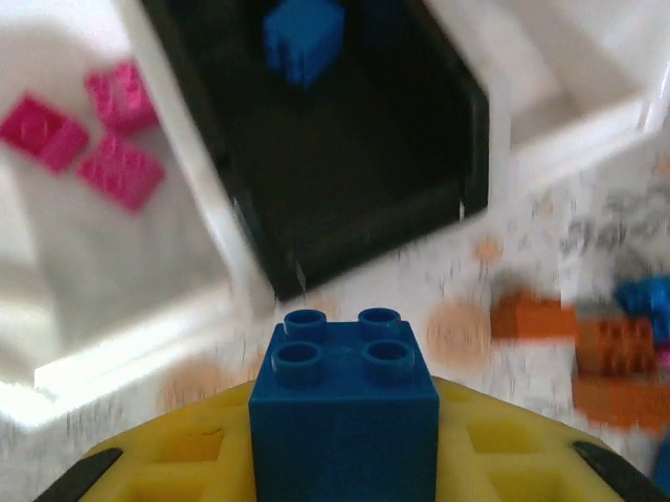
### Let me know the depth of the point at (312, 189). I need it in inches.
9 in.

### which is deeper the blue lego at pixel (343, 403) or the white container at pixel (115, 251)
The white container.

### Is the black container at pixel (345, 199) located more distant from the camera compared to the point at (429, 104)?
Yes.

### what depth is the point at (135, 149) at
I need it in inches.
9 in.

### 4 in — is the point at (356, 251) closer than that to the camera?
No.

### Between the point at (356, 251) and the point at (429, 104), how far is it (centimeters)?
8 cm.

